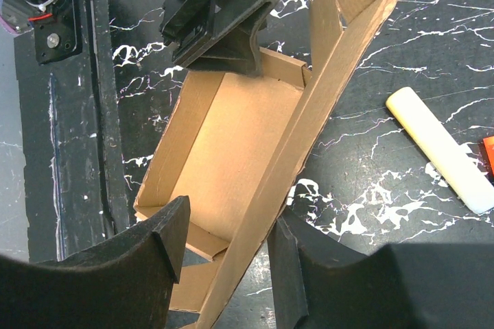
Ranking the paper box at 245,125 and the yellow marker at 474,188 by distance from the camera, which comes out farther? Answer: the paper box
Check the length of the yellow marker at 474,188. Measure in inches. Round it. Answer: 5 in
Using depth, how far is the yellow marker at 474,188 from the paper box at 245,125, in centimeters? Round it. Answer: 20 cm
